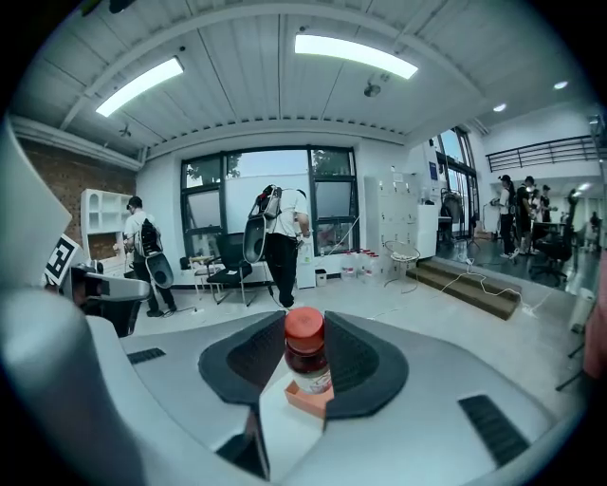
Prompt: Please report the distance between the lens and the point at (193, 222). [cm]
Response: 250.0 cm

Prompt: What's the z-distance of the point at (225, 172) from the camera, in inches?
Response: 97.1 in

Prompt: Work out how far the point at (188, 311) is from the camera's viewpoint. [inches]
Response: 61.6 in

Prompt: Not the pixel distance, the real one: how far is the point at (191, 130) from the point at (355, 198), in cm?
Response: 352.8 cm

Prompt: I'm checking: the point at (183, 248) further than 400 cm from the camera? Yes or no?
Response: No

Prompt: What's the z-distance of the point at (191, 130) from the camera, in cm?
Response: 184.0 cm

